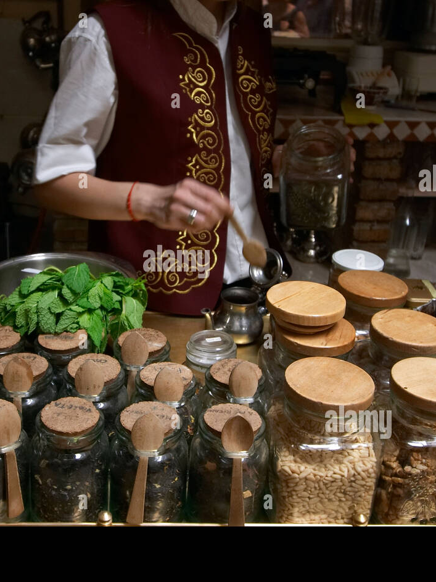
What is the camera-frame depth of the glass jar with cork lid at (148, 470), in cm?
95.8
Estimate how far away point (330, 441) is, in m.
0.950
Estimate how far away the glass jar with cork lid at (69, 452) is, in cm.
94.5
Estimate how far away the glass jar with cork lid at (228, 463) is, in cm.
96.2
